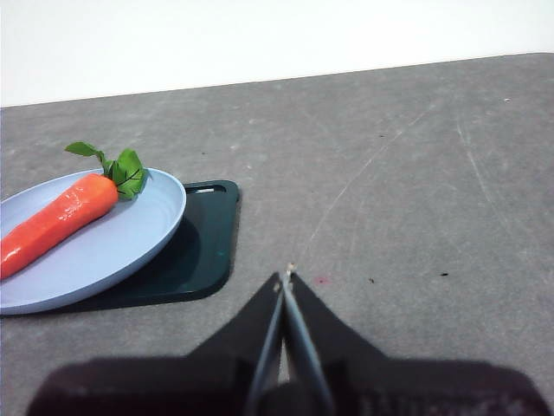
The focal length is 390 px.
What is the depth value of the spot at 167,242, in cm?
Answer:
That's 31 centimeters.
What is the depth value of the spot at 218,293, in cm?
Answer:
That's 29 centimeters.
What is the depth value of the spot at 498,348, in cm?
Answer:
That's 23 centimeters.
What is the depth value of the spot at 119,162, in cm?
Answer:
That's 39 centimeters.
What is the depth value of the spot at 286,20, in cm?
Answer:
That's 68 centimeters.
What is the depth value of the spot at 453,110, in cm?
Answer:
That's 53 centimeters.
